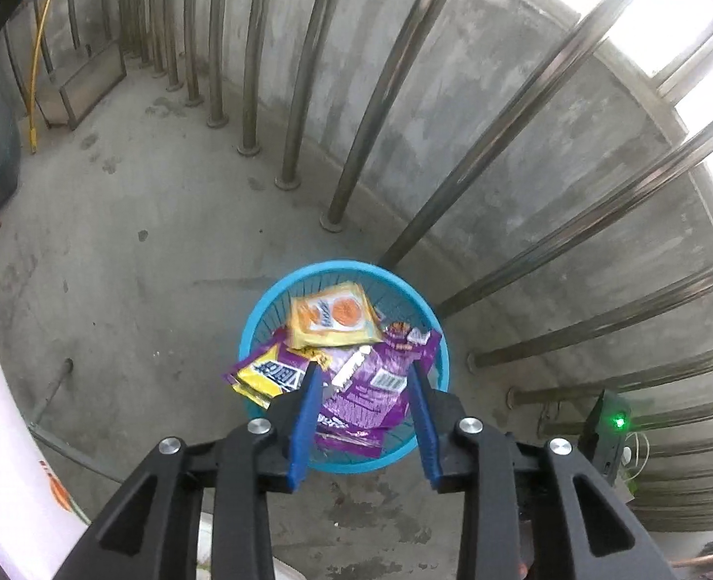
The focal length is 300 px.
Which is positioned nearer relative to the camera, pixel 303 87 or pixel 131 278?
pixel 303 87

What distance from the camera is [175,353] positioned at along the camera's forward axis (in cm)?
47.2

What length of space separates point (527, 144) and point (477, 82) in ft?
0.403

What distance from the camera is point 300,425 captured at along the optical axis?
78mm

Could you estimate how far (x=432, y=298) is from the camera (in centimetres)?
64.4

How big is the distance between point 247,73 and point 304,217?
34.8 cm

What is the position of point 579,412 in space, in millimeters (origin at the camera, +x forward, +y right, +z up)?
(666, 661, -361)

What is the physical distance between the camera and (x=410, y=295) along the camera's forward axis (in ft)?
1.263

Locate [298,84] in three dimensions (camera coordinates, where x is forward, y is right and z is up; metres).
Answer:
(0.428, -0.102, 0.354)

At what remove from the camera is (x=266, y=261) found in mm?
581

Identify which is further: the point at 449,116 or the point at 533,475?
the point at 449,116

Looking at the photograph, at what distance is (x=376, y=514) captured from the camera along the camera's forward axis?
0.458 metres

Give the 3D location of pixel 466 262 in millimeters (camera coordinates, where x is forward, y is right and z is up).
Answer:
(652, 246, 64)

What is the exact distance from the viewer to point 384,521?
0.455m

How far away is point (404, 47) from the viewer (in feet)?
0.905

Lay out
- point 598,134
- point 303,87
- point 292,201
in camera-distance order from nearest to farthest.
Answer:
point 598,134 < point 303,87 < point 292,201

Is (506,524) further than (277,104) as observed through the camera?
No

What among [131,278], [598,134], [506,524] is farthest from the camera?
[131,278]

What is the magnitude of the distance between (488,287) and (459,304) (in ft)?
0.267

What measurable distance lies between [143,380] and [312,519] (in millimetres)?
397

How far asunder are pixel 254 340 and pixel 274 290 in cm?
6.3

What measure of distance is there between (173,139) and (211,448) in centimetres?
83.3

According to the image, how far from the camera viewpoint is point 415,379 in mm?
108
